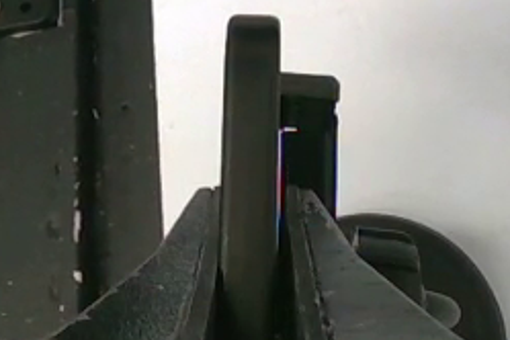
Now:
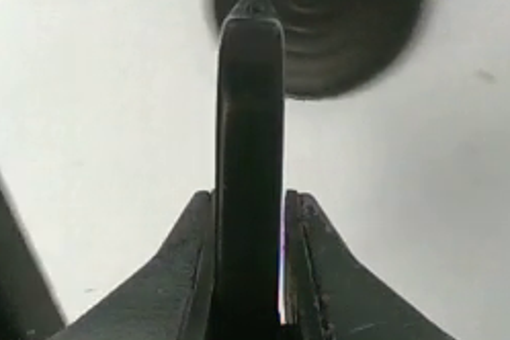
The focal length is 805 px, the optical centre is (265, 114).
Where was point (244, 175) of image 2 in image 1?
moved
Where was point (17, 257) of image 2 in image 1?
out of view
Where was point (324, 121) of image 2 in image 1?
out of view
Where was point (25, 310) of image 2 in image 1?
out of view
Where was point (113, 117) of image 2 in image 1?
hidden
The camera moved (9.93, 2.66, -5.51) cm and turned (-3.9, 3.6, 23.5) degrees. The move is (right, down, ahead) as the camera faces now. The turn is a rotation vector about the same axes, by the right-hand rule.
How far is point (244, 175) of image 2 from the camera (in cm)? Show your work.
In image 1: it moved, so can't triangulate
Depth ≈ 11.3 cm
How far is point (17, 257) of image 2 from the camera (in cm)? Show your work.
In image 1: out of view, so can't triangulate
Depth ≈ 43.1 cm
